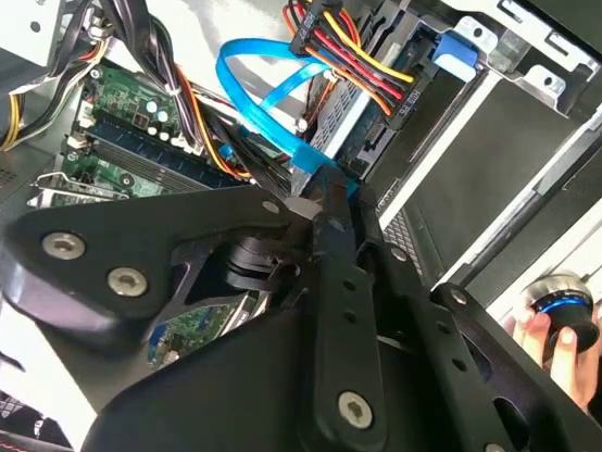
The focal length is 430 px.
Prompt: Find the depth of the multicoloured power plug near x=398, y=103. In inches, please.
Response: 6.6

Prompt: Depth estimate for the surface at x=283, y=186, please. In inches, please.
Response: 10.9

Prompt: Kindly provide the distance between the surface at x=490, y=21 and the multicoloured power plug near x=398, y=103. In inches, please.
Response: 1.7

